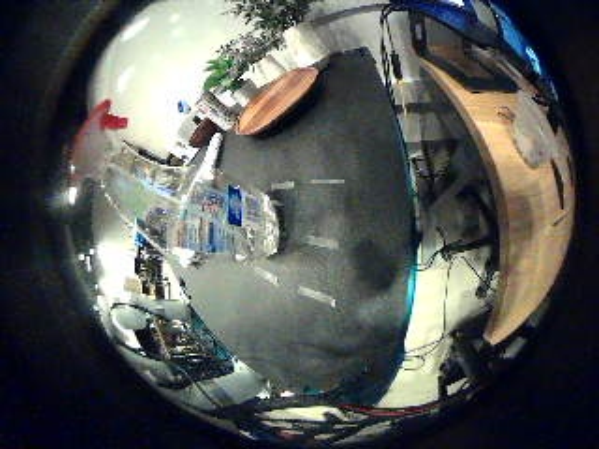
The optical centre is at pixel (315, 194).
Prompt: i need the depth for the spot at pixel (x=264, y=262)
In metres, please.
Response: Approx. 0.184m

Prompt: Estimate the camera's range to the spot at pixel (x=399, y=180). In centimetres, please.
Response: Approx. 14.9cm

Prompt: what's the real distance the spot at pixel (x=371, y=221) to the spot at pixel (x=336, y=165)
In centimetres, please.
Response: Approx. 9.0cm

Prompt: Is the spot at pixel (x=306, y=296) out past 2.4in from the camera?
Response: Yes

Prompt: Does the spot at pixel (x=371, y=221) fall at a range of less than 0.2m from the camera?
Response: Yes

